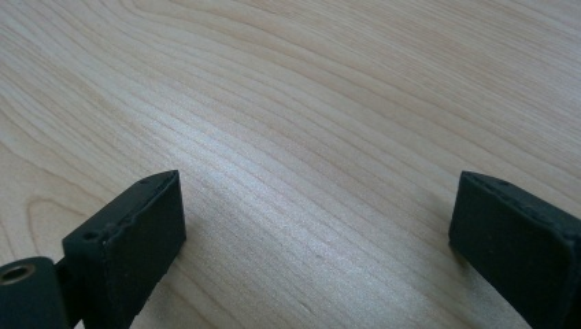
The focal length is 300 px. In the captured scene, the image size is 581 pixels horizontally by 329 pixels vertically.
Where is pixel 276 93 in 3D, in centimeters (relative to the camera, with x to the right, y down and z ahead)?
(-0.6, -3.0, 12.6)

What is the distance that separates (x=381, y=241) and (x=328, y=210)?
2.0cm

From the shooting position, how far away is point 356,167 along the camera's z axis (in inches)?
4.35

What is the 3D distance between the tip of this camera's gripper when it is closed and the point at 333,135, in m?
0.020

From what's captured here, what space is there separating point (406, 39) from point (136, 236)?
139 mm

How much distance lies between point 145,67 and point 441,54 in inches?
5.33

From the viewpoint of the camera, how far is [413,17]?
5.83 inches

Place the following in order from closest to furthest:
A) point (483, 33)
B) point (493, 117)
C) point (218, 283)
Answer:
point (218, 283)
point (493, 117)
point (483, 33)

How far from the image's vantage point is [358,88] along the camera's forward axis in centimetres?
12.7

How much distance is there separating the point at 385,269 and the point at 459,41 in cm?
11.4

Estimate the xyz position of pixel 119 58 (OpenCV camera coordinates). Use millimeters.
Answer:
(-79, -49, 137)

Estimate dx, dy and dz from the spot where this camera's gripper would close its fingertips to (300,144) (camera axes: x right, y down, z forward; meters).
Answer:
(-0.005, -0.014, 0.003)

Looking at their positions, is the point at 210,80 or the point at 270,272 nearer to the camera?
the point at 270,272

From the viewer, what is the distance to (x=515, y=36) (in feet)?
0.464

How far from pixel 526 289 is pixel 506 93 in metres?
0.095

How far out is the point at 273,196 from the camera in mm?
105

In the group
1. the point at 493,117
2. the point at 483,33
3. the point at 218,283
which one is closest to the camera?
the point at 218,283

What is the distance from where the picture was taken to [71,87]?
130mm

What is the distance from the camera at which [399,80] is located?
0.129 meters

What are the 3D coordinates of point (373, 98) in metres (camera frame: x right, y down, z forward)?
(0.035, -0.028, 0.125)

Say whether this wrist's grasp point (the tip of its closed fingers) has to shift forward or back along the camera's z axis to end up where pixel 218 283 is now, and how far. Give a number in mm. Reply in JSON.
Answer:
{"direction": "back", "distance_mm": 19}

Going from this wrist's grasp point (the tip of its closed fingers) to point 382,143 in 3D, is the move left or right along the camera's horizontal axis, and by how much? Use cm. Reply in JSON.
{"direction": "right", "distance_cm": 2.7}

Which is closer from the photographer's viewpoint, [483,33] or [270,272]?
[270,272]

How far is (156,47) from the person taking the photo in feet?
0.459

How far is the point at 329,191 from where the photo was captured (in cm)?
10.6

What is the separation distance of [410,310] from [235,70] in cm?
11.4

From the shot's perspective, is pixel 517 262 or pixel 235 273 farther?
pixel 235 273
